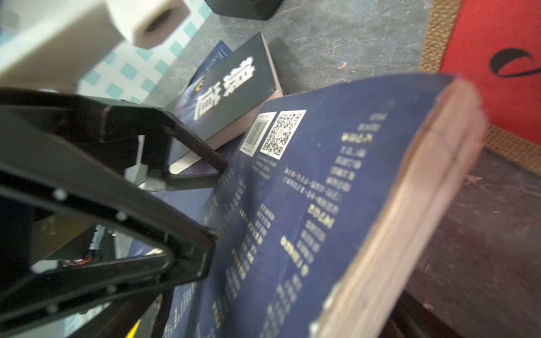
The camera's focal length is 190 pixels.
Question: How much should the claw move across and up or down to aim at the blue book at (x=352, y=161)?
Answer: Depth aside, aligning with the blue book at (x=352, y=161) needs a move of 2.8 cm to the right and 6.1 cm up.

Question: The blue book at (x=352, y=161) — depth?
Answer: The camera is separated from the blue book at (x=352, y=161) by 6.3 cm.

